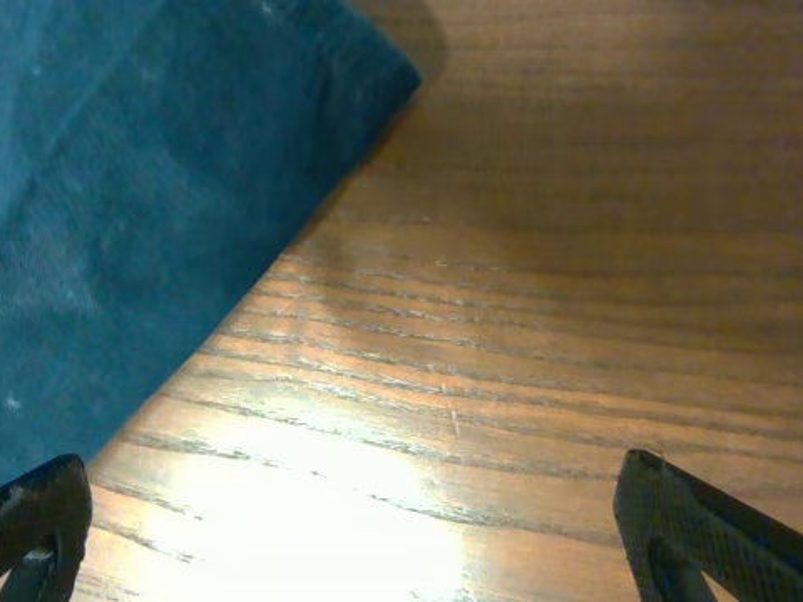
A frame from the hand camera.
With respect to the fingers, the navy cloth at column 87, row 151 is located on the left.
The vertical component of the navy cloth's offset from the gripper axis, in the wrist image, is 0.043 m up.
Along where the gripper points, the separation between its tips and the navy cloth is 0.101 m.
